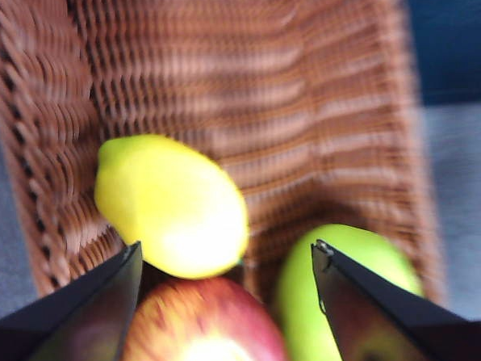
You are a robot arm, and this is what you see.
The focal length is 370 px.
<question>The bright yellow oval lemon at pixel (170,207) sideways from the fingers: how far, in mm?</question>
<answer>left: 26 millimetres</answer>
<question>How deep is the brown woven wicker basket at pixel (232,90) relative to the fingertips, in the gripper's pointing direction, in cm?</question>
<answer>~12.2 centimetres</answer>
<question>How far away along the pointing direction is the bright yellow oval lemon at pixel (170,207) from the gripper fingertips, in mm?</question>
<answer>~38 millimetres</answer>
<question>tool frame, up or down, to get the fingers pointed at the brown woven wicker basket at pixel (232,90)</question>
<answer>up</answer>
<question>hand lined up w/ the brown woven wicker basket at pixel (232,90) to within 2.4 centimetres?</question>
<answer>no</answer>
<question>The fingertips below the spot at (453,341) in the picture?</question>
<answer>no</answer>
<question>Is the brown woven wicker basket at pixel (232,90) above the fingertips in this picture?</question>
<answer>yes</answer>
